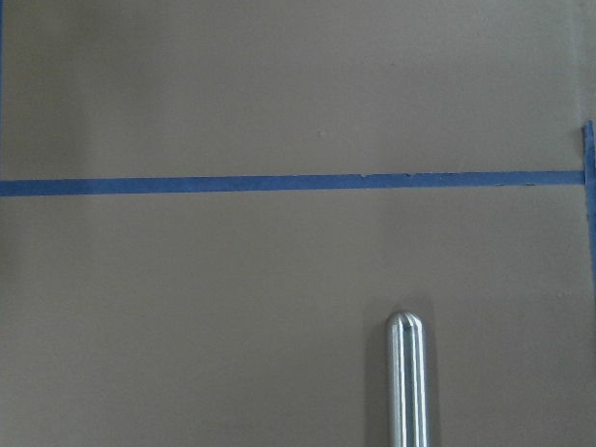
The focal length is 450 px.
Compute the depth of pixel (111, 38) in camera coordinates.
~29.0 cm
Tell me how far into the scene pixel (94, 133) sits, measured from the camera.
~28.4 cm
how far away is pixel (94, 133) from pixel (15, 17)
~8.8 cm
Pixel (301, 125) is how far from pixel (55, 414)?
~23.4 cm
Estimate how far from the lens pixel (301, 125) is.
~29.8 cm
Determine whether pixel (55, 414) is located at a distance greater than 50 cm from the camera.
No
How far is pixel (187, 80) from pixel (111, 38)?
~5.4 cm
